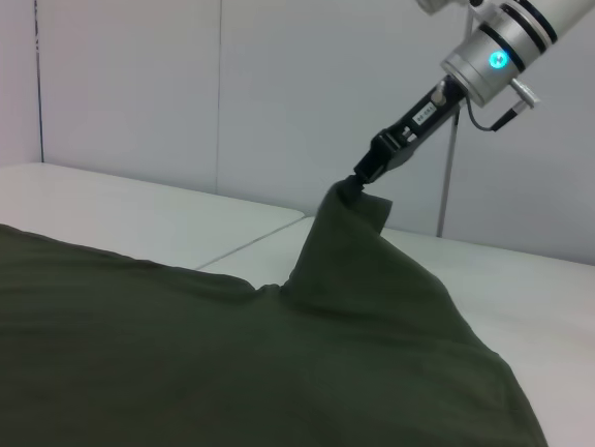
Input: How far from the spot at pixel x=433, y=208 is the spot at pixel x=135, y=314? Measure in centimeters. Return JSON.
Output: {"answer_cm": 48.8}
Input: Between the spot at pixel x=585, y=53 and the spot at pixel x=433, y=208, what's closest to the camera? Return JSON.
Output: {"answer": "spot at pixel x=585, y=53"}
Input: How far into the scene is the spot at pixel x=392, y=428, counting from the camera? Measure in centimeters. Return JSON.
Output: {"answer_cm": 42.6}
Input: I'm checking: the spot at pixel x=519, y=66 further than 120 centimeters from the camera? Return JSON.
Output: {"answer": false}
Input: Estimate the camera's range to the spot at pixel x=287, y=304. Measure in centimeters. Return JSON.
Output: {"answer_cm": 59.8}
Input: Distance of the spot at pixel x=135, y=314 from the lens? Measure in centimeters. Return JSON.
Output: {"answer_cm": 56.9}
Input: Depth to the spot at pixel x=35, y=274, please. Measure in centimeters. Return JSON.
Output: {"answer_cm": 63.6}
